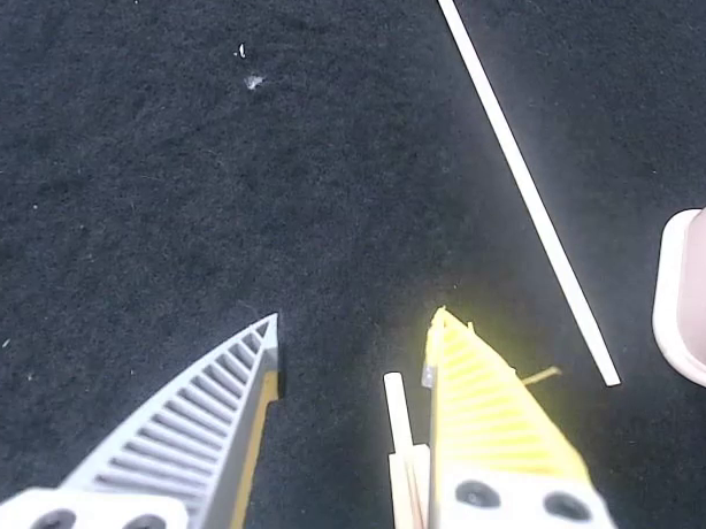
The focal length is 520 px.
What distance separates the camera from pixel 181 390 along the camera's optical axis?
0.330 ft

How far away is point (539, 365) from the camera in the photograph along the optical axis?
0.607 feet

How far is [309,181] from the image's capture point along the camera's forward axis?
0.667ft

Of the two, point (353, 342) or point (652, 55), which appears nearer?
point (353, 342)

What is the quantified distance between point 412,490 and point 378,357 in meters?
0.043

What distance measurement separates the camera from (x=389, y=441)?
0.168 m

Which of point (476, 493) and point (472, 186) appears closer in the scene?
point (476, 493)

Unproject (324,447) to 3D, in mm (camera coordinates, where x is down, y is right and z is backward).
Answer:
(58, -9, -165)

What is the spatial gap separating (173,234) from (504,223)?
0.415 ft

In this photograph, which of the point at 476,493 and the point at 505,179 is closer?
the point at 476,493

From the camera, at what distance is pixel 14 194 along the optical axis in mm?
185

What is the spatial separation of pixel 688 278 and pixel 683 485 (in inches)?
2.83

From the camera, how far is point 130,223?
18.6 cm

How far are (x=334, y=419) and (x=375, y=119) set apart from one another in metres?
0.124

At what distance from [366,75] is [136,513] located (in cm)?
20.1

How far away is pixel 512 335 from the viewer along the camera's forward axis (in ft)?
0.617

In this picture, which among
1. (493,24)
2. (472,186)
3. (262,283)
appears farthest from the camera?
(493,24)

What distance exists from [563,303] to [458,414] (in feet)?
0.378

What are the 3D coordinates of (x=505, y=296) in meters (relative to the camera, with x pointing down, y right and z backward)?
(0.012, 0.057, -0.194)

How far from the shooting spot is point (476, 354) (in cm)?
11.5

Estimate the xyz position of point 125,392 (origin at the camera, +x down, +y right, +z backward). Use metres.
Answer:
(0.040, -0.071, -0.163)

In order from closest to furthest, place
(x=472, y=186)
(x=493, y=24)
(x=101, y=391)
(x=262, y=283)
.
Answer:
(x=101, y=391) → (x=262, y=283) → (x=472, y=186) → (x=493, y=24)

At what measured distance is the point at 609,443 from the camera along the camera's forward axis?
0.581 feet
